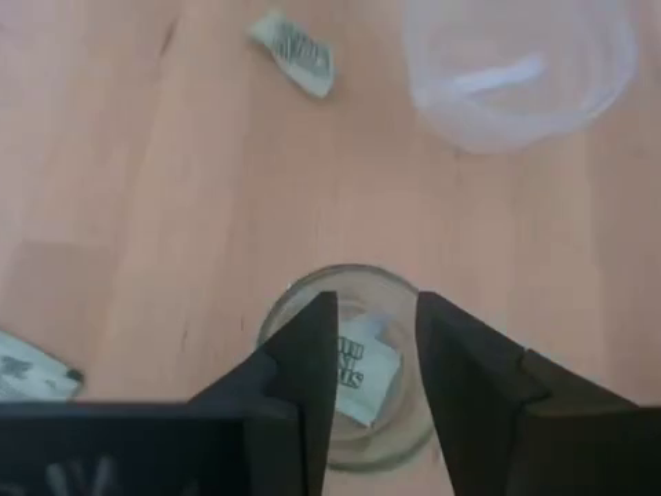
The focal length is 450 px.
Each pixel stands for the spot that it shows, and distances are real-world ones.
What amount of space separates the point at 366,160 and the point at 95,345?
154 millimetres

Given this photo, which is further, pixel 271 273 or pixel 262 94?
pixel 262 94

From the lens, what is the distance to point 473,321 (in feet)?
0.296

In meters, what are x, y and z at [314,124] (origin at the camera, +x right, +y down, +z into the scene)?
(-0.008, -0.065, 0.235)

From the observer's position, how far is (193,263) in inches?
8.18

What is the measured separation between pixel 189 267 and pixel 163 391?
5.5 cm

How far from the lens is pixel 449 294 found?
216 mm

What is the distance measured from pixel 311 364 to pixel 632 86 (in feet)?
0.946

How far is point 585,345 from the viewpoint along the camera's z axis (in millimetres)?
215

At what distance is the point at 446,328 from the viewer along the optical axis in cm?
8.5

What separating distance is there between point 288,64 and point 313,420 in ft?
0.692

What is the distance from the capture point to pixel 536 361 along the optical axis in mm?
72

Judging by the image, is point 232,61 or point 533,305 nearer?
point 533,305

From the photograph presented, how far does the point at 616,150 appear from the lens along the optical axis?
0.249 metres

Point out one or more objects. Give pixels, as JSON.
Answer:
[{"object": "narrow clear cup", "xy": [349, 364]}]

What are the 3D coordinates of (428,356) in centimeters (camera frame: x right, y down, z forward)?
(2.1, 2.3, 9.4)

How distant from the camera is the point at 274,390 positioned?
6.2 cm

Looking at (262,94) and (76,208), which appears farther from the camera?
(262,94)
